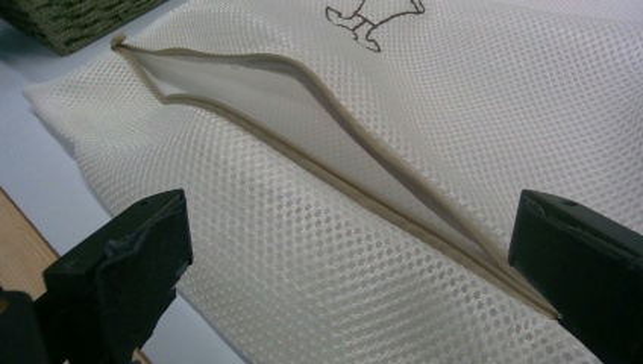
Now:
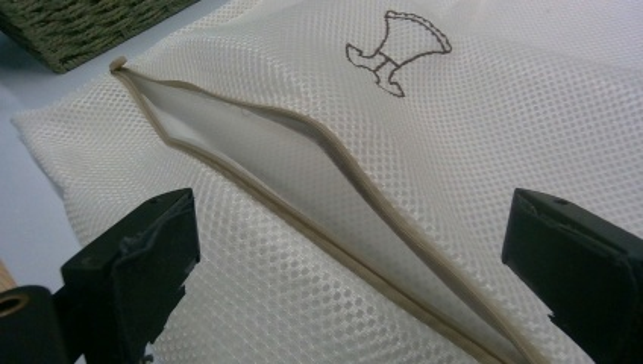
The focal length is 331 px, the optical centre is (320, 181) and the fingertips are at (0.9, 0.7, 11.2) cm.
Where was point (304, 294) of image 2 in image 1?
[307, 217]
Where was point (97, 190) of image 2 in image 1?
[105, 141]
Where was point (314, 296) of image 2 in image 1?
[317, 218]
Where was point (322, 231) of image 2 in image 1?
[316, 159]
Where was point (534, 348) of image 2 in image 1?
[501, 247]
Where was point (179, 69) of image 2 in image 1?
[175, 38]
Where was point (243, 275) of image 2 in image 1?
[253, 203]
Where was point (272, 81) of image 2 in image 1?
[257, 34]
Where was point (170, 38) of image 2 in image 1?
[165, 16]
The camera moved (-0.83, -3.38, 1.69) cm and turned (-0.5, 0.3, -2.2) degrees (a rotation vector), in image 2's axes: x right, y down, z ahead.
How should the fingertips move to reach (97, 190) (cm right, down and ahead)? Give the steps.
In image 1: (105, 141)
Lens distortion: small
With the camera's turn undone = (105, 141) rotated by (0.5, -0.3, 2.2) degrees = (104, 130)
Disparity in y = 130 - 190 = -60 px
Pixels from centre = 130 - 181 = -51 px
Depth = (focal length * move down - pixels from centre * move ahead) / disparity = (331 * (-3.38) - (-51) * 1.69) / (-60) = (-1118.78 - (-86.19)) / (-60) = -1032.59 / (-60) = 17.2 cm
Right of the camera = (x - centre x) * depth / focal length = (97 - 320) * 17.2 / 331 = -11.6 cm
Down from the camera = (y - centre y) * depth / focal length = (190 - 181) * 17.2 / 331 = 0.5 cm
Offset = (right, down, depth) - fingertips = (-11.6, 0.5, 17.2) - (0.9, 0.7, 11.2) = (-12.5, -0.2, 6.0) cm
Between the fingers? no
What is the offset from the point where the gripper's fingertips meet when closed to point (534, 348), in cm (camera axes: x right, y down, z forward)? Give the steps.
In image 1: (501, 247)
Lens distortion: small
With the camera's turn undone = (501, 247) rotated by (0.5, -0.3, 2.2) degrees = (496, 251)
Disparity in y = 251 - 348 = -97 px
Pixels from centre = 251 - 181 = 70 px
Depth = (focal length * move down - pixels from centre * move ahead) / disparity = (331 * (-3.38) - 70 * 1.69) / (-97) = (-1118.78 - 118.3) / (-97) = -1237.08 / (-97) = 12.8 cm
Right of the camera = (x - centre x) * depth / focal length = (534 - 320) * 12.8 / 331 = 8.3 cm
Down from the camera = (y - centre y) * depth / focal length = (348 - 181) * 12.8 / 331 = 6.5 cm
Offset = (right, down, depth) - fingertips = (8.3, 6.5, 12.8) - (0.9, 0.7, 11.2) = (7.4, 5.8, 1.6) cm
Between the fingers? no
